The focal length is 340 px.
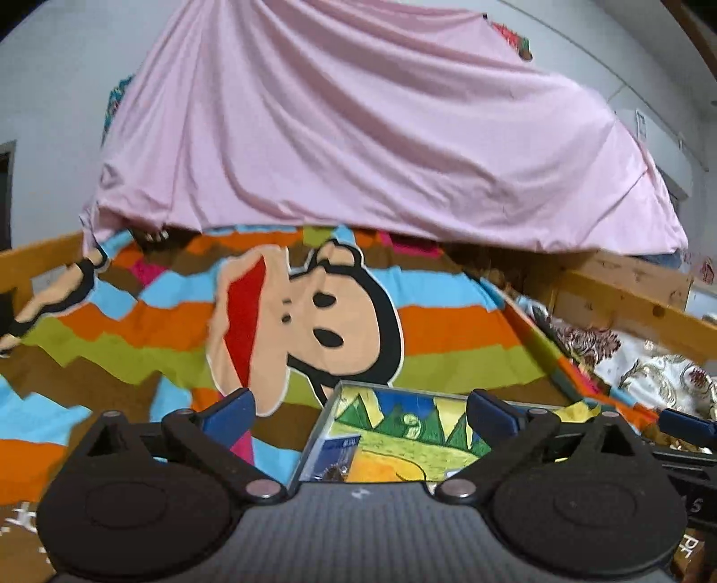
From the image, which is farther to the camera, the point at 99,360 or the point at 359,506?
the point at 99,360

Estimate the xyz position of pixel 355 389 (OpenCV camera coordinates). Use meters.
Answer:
(-0.008, 0.100, 0.417)

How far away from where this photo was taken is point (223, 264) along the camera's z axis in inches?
19.52

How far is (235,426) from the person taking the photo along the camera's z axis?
11.4 centimetres

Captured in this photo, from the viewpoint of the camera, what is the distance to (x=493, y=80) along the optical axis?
596mm

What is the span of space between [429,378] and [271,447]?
0.833 ft

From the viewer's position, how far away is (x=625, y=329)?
0.530 metres

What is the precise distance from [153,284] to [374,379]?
1.244 ft

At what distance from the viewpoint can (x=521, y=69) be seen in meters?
0.592

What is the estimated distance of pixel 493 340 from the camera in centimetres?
53.6

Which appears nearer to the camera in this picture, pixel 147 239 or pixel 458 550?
pixel 458 550

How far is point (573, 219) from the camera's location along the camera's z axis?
640 mm

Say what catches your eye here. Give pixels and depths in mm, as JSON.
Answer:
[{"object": "box", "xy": [334, 397], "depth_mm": 393}, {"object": "hanging pink sheet", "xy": [358, 134], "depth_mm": 662}, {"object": "striped cartoon-monkey bedspread", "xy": [448, 332], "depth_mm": 532}]

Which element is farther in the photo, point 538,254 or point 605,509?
point 538,254

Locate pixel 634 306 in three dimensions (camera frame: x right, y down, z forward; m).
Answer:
(0.559, -0.011, 0.509)

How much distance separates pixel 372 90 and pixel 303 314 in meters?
0.541

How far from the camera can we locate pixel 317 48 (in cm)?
62.3

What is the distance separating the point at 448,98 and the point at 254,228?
0.522 m
